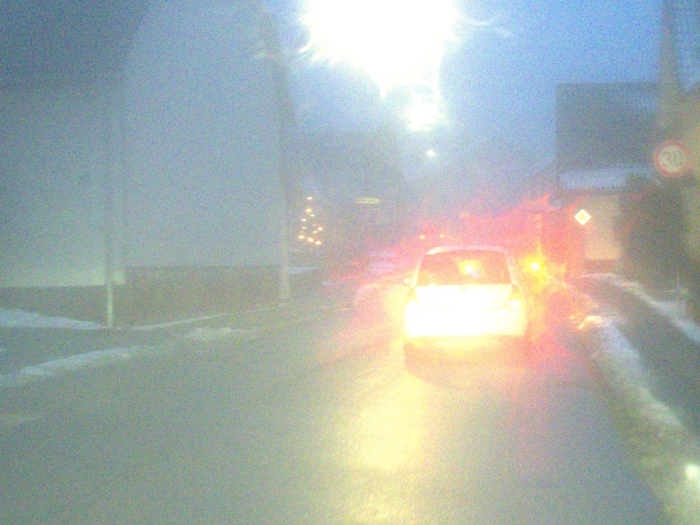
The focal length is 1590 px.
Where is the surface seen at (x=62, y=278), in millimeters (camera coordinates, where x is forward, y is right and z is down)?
(28303, -5153, 290)

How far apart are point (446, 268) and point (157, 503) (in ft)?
34.3

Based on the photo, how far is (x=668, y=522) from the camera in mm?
8442

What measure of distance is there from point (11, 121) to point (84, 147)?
1512 millimetres

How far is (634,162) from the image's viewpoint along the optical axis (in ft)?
83.4

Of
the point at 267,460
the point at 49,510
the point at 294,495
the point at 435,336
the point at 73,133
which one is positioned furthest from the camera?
the point at 73,133

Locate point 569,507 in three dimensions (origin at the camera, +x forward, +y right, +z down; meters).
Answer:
(9.04, 1.25, 1.39)

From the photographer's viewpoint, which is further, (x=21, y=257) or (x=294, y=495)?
(x=21, y=257)

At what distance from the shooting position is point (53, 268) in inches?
1115

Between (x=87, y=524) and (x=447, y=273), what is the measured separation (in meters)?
11.1

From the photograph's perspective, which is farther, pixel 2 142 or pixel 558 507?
pixel 2 142

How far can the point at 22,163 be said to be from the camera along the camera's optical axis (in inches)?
1118

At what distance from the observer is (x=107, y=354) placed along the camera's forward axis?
20708 millimetres

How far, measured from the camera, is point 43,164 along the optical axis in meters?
28.4

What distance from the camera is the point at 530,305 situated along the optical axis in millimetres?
19241

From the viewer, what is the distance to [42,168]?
28367 millimetres

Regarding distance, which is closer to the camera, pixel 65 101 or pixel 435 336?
pixel 435 336

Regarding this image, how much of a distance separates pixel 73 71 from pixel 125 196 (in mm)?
2354

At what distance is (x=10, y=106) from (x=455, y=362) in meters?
12.6

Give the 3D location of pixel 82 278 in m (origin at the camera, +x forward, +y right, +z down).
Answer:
(28.14, -4.75, 0.29)

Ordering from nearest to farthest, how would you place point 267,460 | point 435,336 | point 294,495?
point 294,495, point 267,460, point 435,336

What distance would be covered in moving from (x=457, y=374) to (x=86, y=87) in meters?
11.6

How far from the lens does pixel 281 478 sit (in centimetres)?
988
